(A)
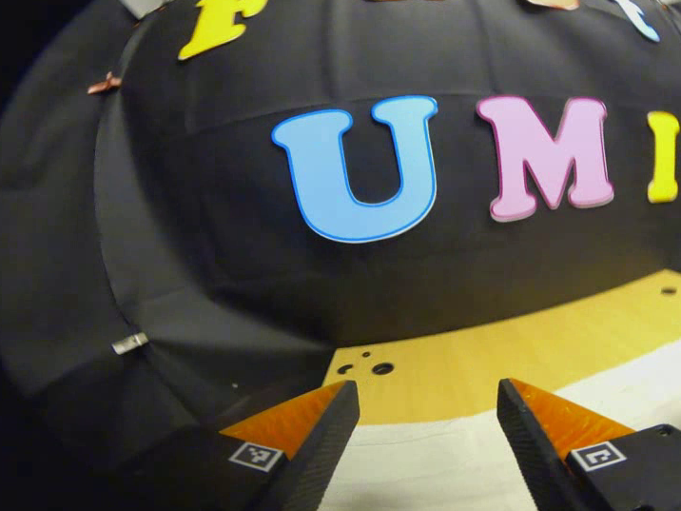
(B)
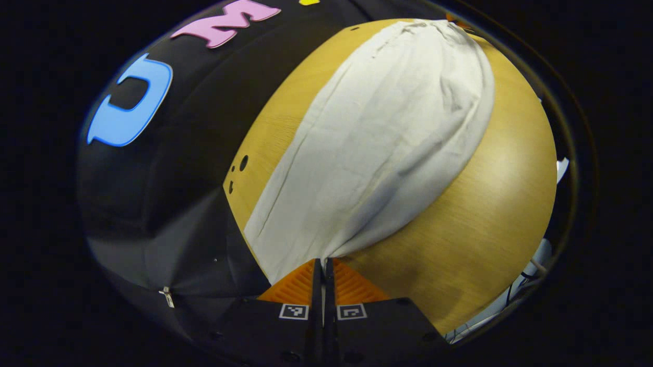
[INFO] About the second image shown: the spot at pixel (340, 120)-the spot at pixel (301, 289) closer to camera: the spot at pixel (301, 289)
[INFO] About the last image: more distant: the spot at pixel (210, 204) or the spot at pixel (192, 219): the spot at pixel (210, 204)
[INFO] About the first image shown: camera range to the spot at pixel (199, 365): 65.0 centimeters
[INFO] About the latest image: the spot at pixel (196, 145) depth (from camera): 40.3 centimeters
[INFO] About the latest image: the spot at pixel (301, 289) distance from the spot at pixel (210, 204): 60.8 centimeters
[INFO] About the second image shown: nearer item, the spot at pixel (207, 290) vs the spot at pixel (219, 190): the spot at pixel (207, 290)
